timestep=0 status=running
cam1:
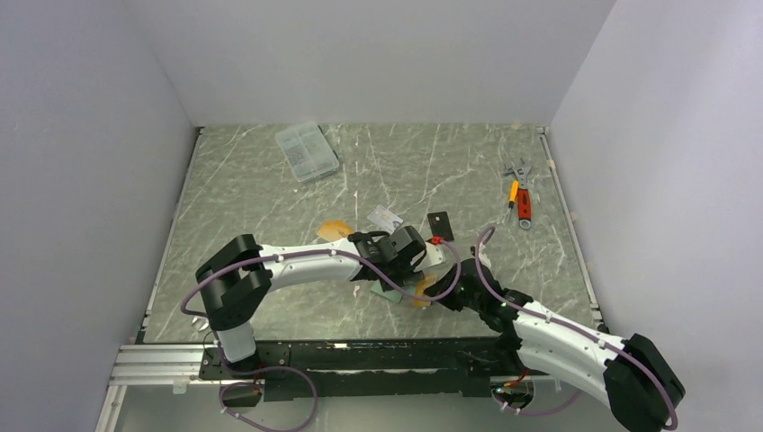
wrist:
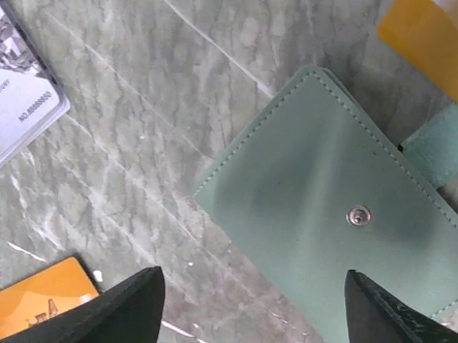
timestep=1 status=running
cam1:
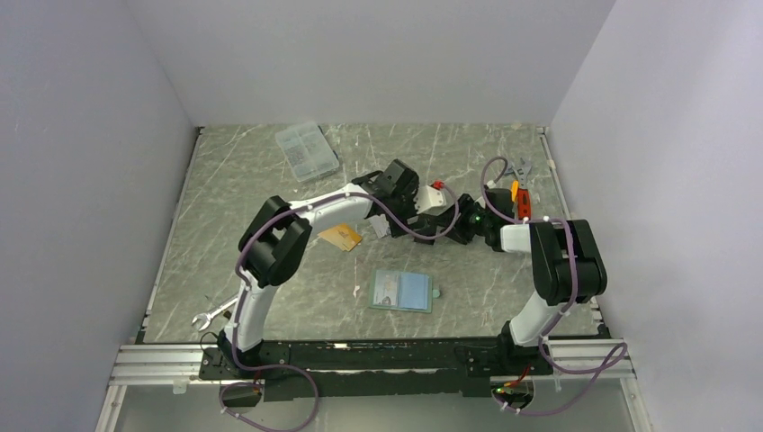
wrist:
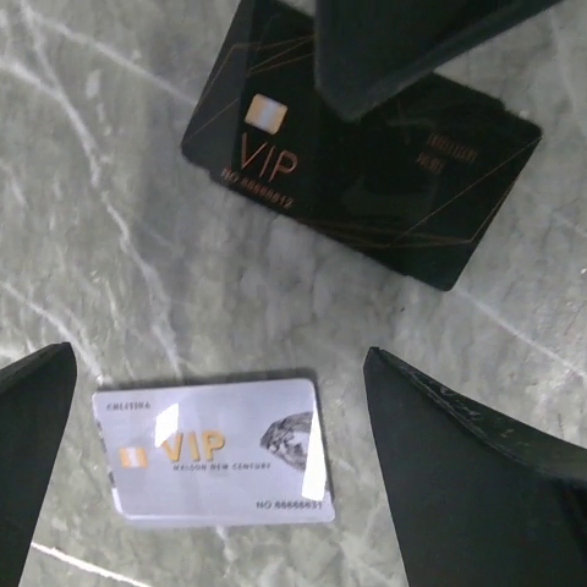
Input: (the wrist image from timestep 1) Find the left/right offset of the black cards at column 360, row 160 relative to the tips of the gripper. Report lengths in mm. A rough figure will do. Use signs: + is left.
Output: -43
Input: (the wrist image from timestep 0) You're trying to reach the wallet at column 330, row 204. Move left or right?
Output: right
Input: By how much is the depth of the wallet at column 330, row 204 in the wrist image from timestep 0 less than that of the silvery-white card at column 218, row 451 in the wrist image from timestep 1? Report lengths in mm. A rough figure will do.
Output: 29
